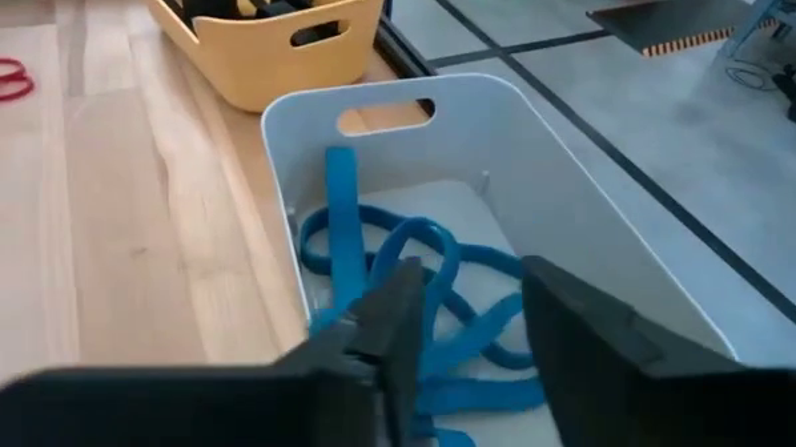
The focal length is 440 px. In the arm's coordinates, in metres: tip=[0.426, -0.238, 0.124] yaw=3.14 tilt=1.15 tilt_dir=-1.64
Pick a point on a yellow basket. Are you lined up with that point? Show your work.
Yellow basket: pixel (256, 68)
Where the gripper would land if lowered straight down: (408, 434)
Error right in the image ≈ -0.113 m
Error up in the image ≈ 0.200 m
Image right, in the arm's axes = (cos(yaw), sin(yaw)) = (cos(3.14), sin(3.14)) = (-1.000, 0.002)
Image up, in the arm's axes = (-sin(yaw), cos(yaw)) = (-0.002, -1.000)
Move = error right · image right + error up · image up = -0.113 · (-1.000, 0.002) + 0.200 · (-0.002, -1.000) = (0.113, -0.200) m
Goal = tip + move = (0.426, -0.238) + (0.113, -0.200) = (0.539, -0.438) m
Length of the move = √(0.113² + (-0.200)²) = 0.230 m
Lined up (within 0.02 m)? 0.230 ≥ 0.02, so no
